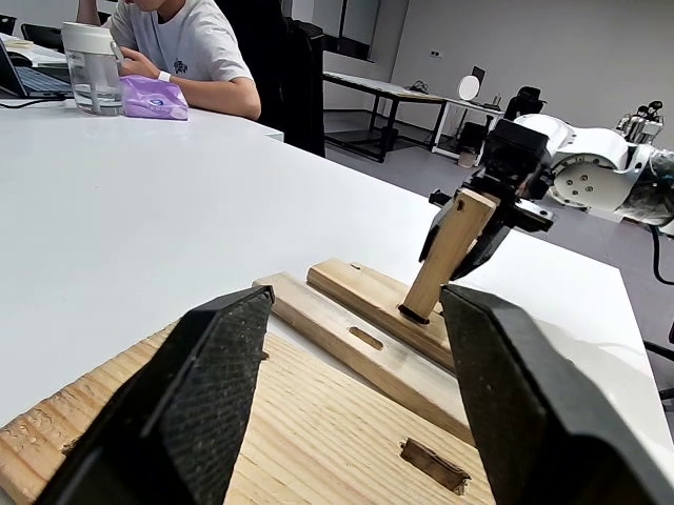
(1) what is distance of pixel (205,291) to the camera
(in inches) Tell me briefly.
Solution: 11.5 in or so.
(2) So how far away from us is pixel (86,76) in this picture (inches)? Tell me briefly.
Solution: Approximately 23.0 in.
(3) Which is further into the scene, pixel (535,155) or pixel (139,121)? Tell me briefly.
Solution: I'd go with pixel (139,121).
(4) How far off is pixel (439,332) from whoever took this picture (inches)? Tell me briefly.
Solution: 10.7 in from the camera.
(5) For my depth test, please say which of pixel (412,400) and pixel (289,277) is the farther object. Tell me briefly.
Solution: Pixel (289,277) is the farther one.
